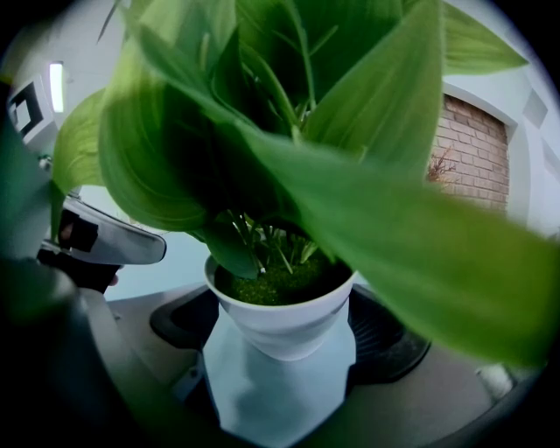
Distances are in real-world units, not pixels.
distance between the point at [335, 339] and the point at [246, 257]	13.2 centimetres
shallower of the point at [199, 276] and the point at [233, 305]	the point at [233, 305]
more distant of the point at [186, 263] / the point at [335, 339]	the point at [186, 263]
camera proximity the point at [246, 257] vs the point at [196, 277]	the point at [246, 257]
the point at [233, 305] / the point at [323, 302] distance	5.4 centimetres
